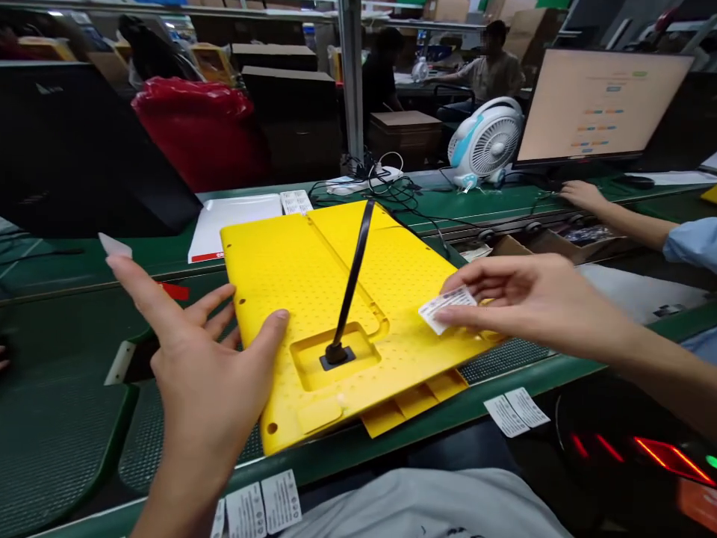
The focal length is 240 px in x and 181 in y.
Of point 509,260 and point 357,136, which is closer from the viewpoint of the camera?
point 509,260

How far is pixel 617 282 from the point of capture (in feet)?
2.417

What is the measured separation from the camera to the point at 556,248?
0.708m

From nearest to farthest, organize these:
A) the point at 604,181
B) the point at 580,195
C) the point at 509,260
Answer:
the point at 509,260, the point at 580,195, the point at 604,181

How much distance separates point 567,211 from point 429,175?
1.567ft

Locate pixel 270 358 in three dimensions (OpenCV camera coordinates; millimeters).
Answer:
(-63, 86, 178)

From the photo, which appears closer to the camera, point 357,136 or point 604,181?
point 357,136

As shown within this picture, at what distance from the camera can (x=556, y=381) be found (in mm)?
308

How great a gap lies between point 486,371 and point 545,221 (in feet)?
2.226

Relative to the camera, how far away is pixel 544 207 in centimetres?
69.0

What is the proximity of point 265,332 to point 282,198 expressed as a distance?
62.1 cm

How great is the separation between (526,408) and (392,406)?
192 millimetres

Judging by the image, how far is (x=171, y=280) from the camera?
506 mm

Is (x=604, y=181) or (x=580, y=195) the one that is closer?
(x=580, y=195)

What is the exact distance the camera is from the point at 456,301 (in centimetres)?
18.3

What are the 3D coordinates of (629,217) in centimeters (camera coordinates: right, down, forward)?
(64.0, -16.1, 51.5)

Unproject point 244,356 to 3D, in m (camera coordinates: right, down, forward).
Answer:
(-0.077, 0.079, 0.171)

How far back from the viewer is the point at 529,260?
15.2 centimetres

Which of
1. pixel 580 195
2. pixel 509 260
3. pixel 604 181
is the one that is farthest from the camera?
pixel 604 181

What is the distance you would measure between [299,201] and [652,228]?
33.32 inches

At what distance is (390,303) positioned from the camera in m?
0.226

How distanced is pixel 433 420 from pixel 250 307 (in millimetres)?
273

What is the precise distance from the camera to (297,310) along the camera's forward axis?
0.223 metres
